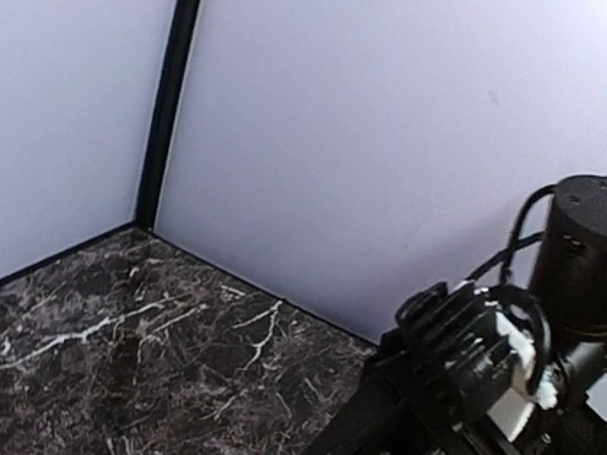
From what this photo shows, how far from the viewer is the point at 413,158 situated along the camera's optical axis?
0.711 meters

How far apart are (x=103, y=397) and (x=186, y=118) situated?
519 mm

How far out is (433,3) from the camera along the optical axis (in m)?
0.635

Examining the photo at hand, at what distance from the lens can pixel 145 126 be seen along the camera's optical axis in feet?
2.694

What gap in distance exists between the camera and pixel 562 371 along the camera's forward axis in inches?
8.46

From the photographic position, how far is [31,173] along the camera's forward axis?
612 mm

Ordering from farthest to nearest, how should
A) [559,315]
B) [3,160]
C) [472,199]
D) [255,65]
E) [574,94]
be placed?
[255,65]
[472,199]
[574,94]
[3,160]
[559,315]

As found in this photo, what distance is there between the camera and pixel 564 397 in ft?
0.709

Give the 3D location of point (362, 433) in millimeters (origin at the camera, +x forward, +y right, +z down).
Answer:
(191, 26, 84)

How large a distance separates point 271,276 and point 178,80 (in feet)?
1.229

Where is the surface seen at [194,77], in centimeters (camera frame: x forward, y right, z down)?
(81.1, -18.2, -25.7)

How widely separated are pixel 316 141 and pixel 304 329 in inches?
11.20

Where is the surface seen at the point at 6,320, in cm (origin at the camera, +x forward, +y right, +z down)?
(52.8, -36.2, 11.7)

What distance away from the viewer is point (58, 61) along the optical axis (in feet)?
1.906

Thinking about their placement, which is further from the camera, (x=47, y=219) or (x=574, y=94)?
(x=47, y=219)

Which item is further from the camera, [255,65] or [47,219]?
[255,65]

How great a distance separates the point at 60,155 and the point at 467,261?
62.1 cm

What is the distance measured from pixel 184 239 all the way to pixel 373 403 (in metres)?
0.755

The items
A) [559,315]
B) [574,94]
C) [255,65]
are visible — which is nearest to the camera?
[559,315]

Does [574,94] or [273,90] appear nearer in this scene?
[574,94]

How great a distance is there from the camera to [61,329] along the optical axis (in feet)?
1.813

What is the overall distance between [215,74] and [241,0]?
0.132 metres

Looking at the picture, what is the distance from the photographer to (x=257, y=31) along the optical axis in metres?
0.746
